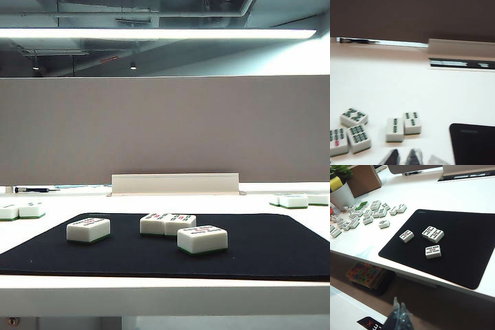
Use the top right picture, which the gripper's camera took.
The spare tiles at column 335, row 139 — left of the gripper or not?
Yep.
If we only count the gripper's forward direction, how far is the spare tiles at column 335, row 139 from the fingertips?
About 0.204 metres.
